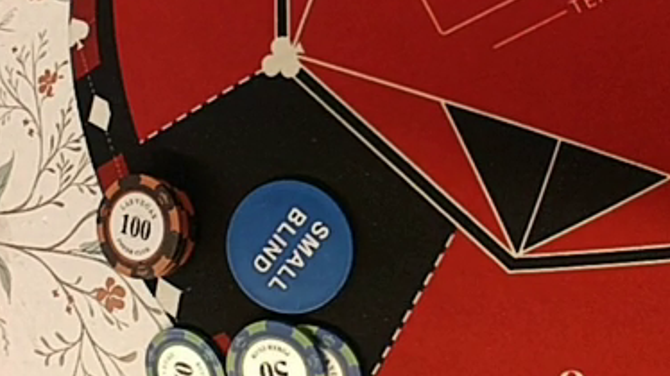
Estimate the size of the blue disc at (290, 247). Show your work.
Real size: about 4.8 cm
Edges: (290, 181), (290, 314)
Size in pixels = 314 - 181 = 133 px
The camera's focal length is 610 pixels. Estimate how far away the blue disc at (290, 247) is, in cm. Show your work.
Depth = focal length * real size / size in pixels = 610 * 4.8 / 133 = 22.0 cm
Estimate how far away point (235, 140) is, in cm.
22.8
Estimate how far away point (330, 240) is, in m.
0.21
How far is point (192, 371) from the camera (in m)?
0.22
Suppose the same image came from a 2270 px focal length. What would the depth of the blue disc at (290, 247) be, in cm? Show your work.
Depth = focal length * real size / size in pixels = 2270 * 4.8 / 133 = 81.9 cm
